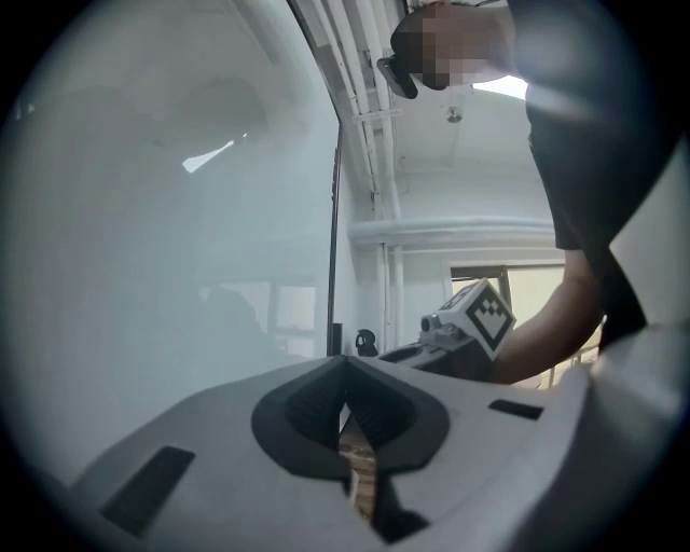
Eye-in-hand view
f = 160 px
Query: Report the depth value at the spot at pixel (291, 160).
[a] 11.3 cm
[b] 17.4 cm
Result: [b]
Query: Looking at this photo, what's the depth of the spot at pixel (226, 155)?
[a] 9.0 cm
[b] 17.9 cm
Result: [a]
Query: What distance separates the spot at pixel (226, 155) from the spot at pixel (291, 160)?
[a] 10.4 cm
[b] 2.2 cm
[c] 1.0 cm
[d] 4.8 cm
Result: [a]
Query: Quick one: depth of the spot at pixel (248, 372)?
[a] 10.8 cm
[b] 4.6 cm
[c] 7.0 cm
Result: [a]
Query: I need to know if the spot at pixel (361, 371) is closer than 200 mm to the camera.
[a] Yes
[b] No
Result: [a]
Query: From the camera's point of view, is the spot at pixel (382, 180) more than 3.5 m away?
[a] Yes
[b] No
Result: [b]
